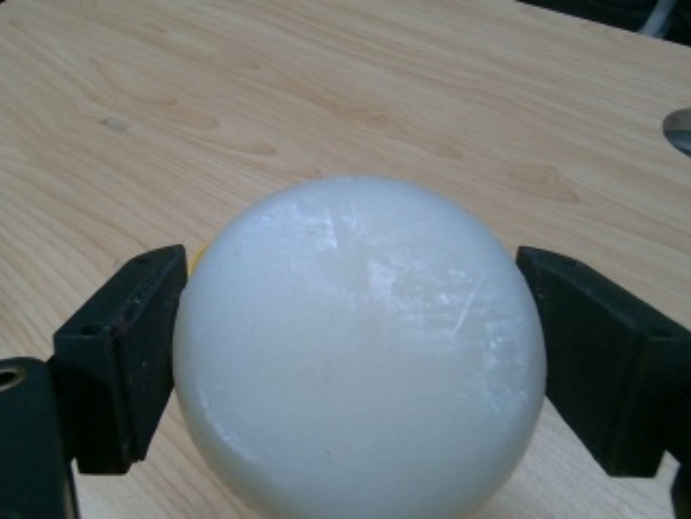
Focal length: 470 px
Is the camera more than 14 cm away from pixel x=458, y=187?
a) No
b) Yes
b
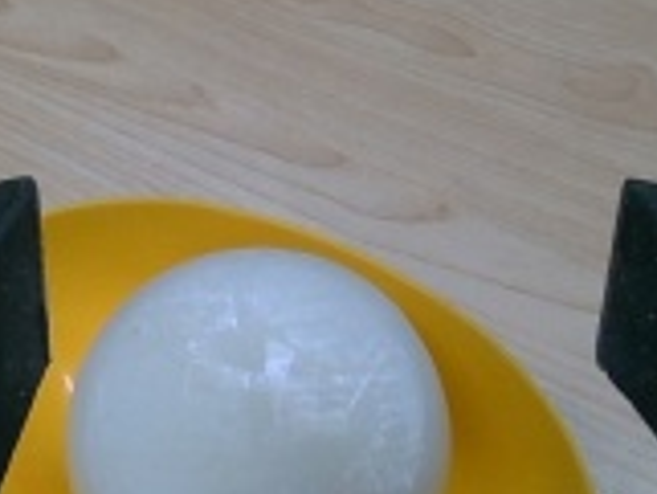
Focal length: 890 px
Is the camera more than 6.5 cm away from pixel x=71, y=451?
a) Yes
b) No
a
